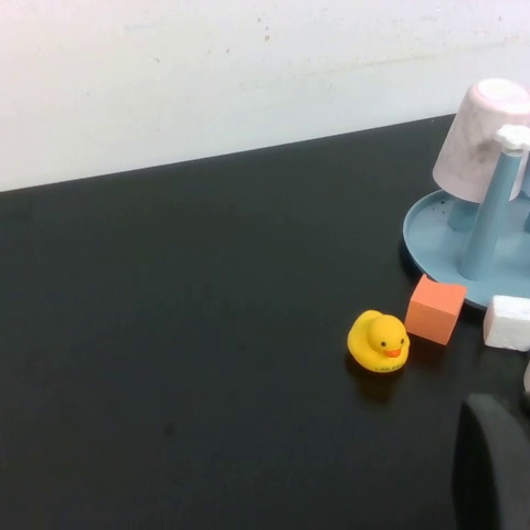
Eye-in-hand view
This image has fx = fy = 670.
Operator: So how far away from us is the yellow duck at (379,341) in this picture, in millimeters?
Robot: 508
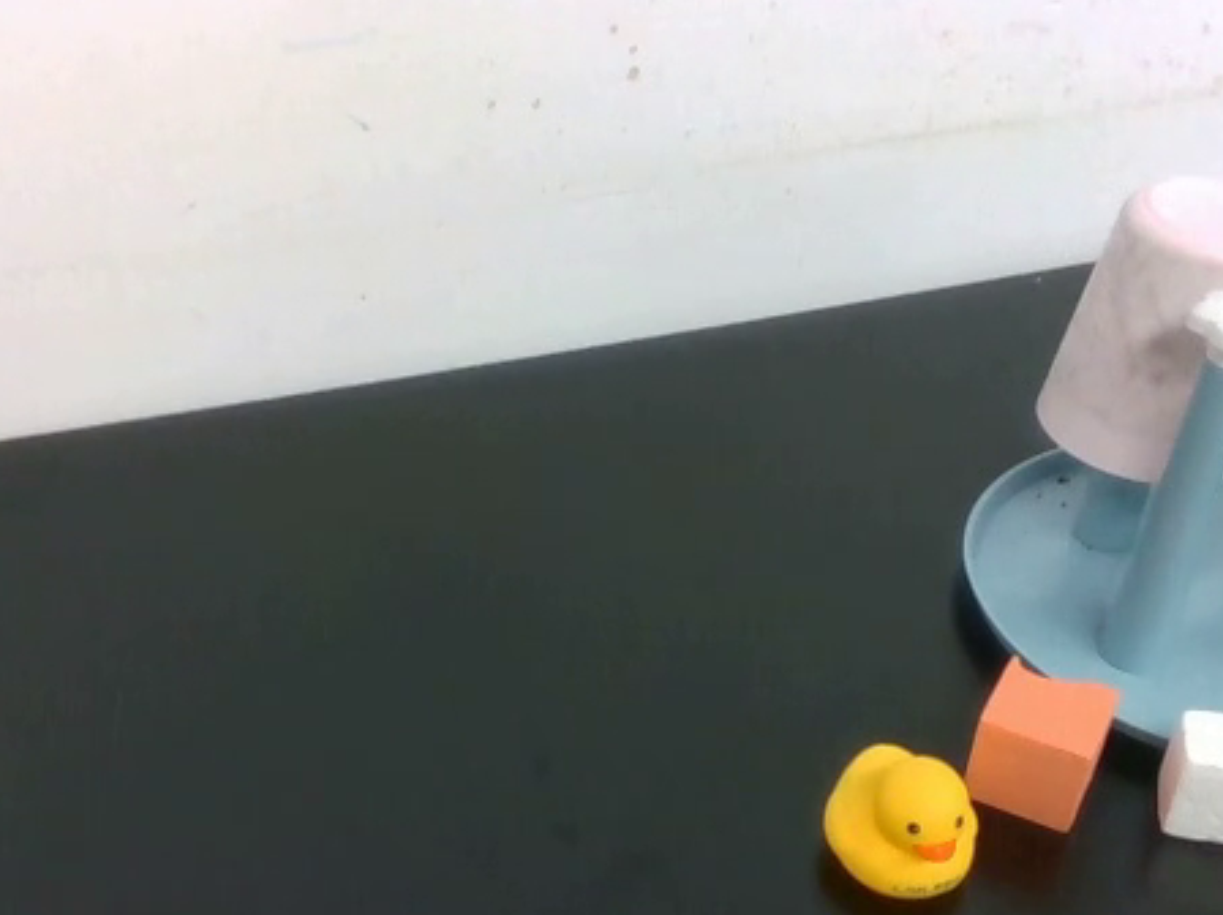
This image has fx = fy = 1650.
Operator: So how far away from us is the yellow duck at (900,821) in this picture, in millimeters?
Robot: 508
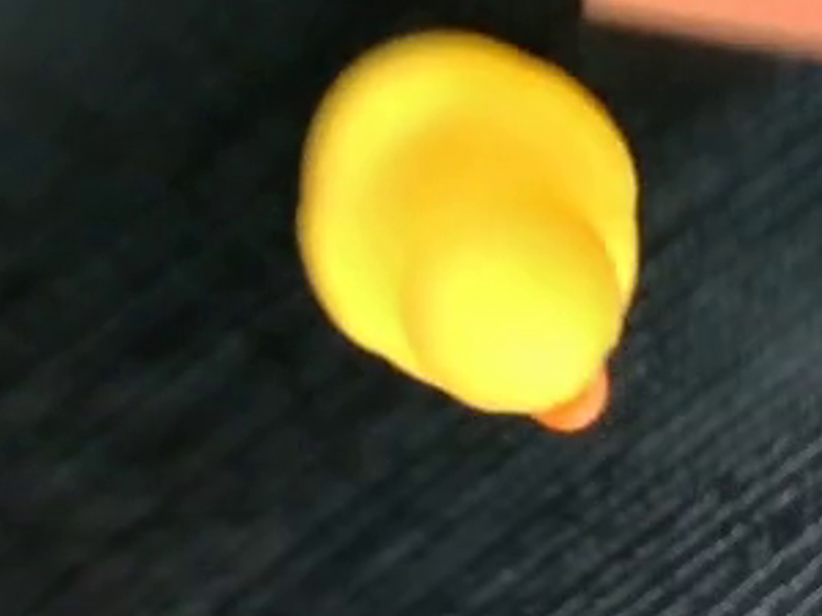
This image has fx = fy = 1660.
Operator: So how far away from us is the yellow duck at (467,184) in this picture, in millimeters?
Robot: 235
